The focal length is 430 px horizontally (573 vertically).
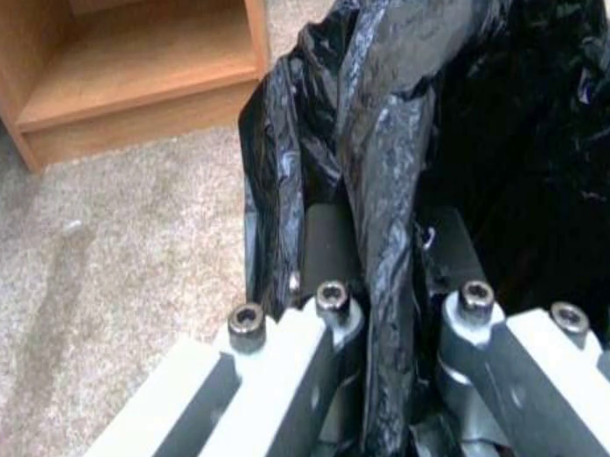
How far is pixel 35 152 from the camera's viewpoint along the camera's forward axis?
0.69 m

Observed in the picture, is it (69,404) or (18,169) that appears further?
(18,169)

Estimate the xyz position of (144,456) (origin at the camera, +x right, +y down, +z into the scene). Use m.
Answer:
(-0.024, 0.026, 0.068)

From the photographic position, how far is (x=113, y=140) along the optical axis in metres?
0.70

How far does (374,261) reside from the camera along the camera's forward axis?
93 millimetres

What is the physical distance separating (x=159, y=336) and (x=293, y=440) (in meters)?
0.47

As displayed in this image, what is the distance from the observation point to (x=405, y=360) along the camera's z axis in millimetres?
89

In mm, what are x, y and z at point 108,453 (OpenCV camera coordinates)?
(-30, 26, 68)

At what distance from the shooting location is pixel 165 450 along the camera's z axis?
0.231 ft

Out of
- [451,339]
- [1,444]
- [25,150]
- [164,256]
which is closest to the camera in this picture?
[451,339]

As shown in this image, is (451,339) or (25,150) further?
(25,150)

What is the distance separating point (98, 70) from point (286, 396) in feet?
2.50

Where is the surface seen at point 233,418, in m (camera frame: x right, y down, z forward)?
(-0.011, 0.023, 0.071)

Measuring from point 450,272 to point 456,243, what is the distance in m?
0.01

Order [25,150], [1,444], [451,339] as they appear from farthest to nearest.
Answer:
[25,150], [1,444], [451,339]

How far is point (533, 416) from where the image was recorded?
0.241 ft

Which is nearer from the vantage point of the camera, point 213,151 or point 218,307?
point 218,307

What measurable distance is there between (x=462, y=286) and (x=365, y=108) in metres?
0.04

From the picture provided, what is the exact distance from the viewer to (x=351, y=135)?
4.26 inches

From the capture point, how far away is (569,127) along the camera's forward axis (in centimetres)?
16.7

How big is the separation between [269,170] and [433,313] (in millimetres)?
73

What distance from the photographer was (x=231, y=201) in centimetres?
62.8

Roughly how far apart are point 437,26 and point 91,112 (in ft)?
2.20
